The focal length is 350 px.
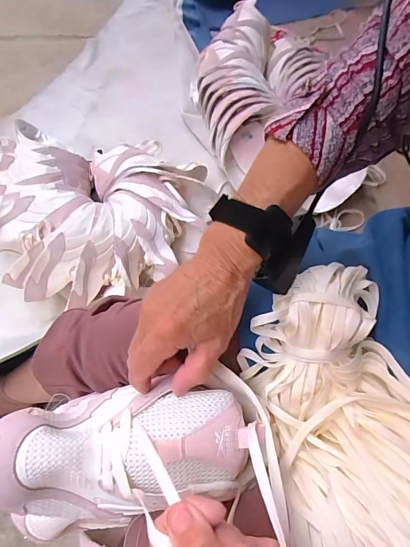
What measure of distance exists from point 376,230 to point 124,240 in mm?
407

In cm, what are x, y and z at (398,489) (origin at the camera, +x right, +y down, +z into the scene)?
(14.3, 16.1, 25.7)

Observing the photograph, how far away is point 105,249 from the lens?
0.64m

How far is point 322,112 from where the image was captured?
0.27 meters

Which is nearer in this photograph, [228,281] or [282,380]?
[228,281]

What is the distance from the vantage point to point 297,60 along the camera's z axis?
0.90 metres

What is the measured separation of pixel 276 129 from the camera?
28.2 cm

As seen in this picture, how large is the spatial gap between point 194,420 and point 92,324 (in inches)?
5.95

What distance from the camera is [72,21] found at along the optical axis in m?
1.21

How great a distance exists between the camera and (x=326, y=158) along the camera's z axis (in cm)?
27.6

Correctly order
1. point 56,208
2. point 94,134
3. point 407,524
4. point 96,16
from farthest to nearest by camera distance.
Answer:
point 96,16 → point 94,134 → point 56,208 → point 407,524

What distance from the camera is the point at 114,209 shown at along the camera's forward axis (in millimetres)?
657

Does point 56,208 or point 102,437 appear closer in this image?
point 102,437

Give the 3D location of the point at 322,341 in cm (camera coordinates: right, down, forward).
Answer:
(9.8, 5.8, 29.7)

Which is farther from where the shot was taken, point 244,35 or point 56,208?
point 244,35

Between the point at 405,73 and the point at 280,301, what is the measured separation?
0.19 m

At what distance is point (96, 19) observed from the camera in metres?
1.23

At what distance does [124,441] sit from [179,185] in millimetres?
579

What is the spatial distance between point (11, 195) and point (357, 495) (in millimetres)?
701

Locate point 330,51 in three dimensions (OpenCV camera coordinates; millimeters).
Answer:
(371, -656, 1130)

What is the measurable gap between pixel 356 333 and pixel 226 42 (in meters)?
0.85

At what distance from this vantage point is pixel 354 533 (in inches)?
9.87

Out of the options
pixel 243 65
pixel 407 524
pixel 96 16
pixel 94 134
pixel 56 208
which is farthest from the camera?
pixel 96 16
